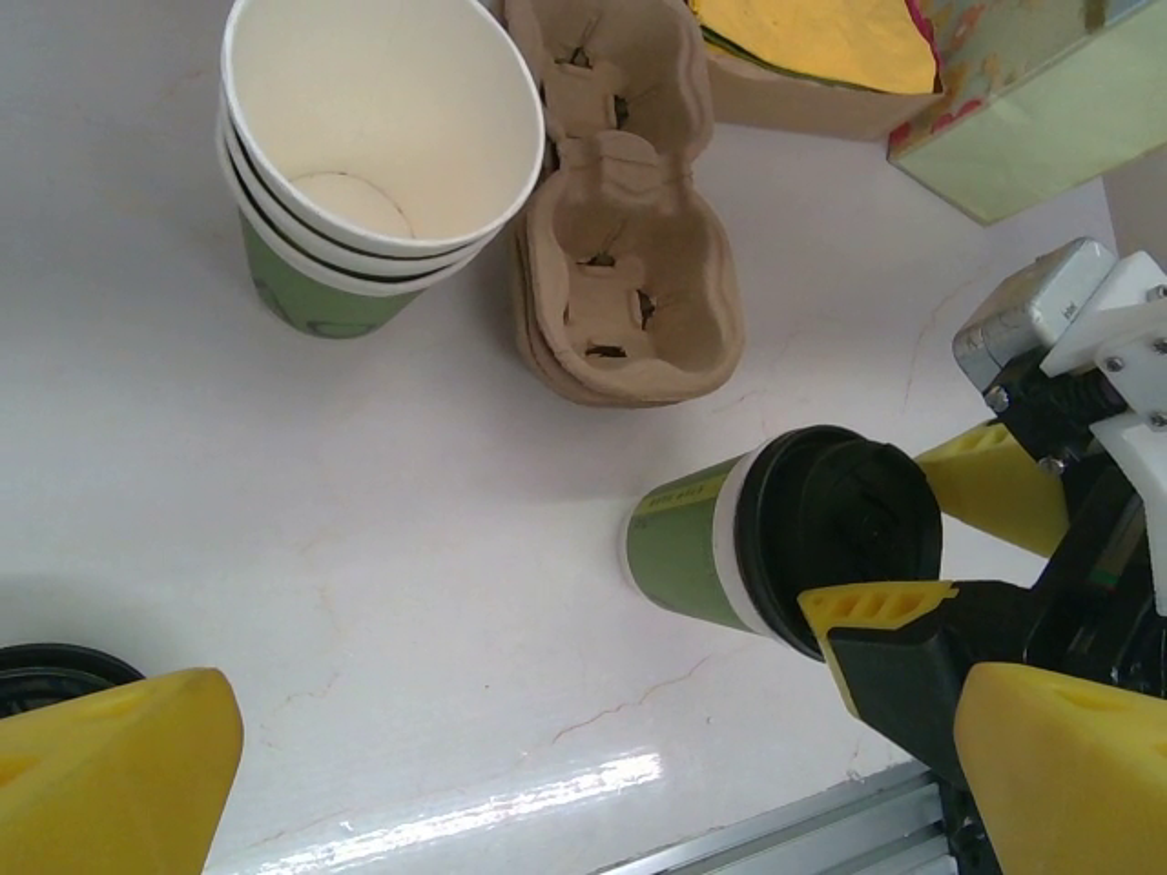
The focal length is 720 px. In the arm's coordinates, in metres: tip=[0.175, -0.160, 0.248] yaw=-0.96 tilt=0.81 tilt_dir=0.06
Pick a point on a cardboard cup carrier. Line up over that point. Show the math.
Cardboard cup carrier: pixel (620, 274)
Where the gripper would land: (326, 629)
Offset right in the image ≈ 0.126 m
Offset up in the image ≈ 0.171 m
Image right, in the arm's axes = (cos(yaw), sin(yaw)) = (cos(-0.96), sin(-0.96)) = (0.574, -0.819)
Image up, in the arm's axes = (-sin(yaw), cos(yaw)) = (0.819, 0.574)
Move = offset right · image right + offset up · image up = 0.126 · (0.574, -0.819) + 0.171 · (0.819, 0.574) = (0.212, -0.005) m
Goal = tip + move = (0.175, -0.160) + (0.212, -0.005) = (0.387, -0.165) m
Length of the move = √(0.212² + (-0.005)²) = 0.212 m
Already lined up (within 0.02 m)? 0.212 ≥ 0.02, so no
